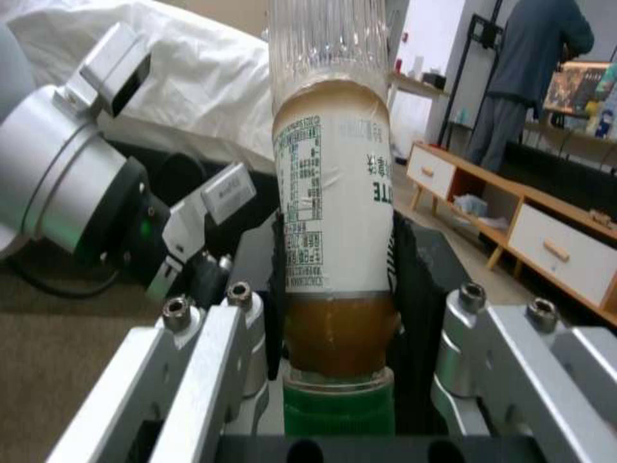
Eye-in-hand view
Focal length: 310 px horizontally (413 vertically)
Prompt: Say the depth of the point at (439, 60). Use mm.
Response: 3921

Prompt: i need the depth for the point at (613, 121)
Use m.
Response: 2.421

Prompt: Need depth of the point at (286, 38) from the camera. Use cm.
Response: 12.8

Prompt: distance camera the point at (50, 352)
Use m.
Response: 0.652

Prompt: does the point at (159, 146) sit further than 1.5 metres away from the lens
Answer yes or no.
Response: no

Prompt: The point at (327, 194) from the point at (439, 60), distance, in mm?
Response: 4457

